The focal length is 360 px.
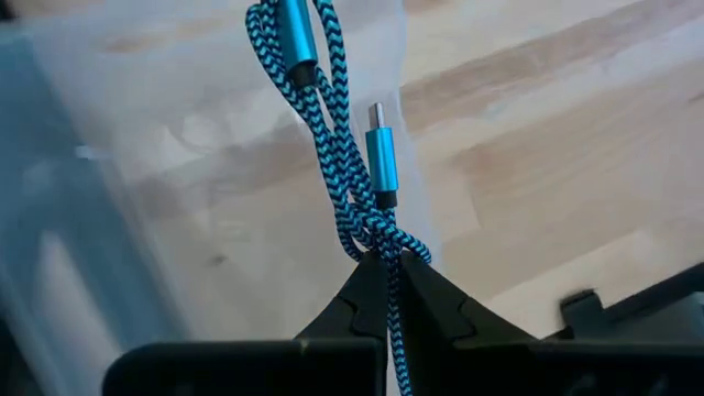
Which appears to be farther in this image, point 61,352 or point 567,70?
point 567,70

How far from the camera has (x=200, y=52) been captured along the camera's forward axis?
0.181 m

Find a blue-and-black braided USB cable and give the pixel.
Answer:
(329,110)

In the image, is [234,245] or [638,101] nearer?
[234,245]

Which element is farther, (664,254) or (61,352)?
(664,254)

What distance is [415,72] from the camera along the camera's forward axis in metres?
0.199

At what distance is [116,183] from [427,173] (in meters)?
0.167

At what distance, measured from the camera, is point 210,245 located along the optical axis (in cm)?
19.1

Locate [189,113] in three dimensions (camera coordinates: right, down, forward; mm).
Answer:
(-85, -45, 183)

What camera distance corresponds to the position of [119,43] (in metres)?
0.175

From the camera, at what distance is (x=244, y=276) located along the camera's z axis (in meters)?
0.195

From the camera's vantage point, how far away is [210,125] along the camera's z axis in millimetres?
185

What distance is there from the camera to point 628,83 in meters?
0.220

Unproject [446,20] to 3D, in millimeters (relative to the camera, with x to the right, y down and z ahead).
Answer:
(51, -102, 198)

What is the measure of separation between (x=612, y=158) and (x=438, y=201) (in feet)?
0.389

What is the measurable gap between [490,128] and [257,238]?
14.8 cm

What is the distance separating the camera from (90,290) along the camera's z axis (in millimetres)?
185

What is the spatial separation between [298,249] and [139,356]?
165 millimetres
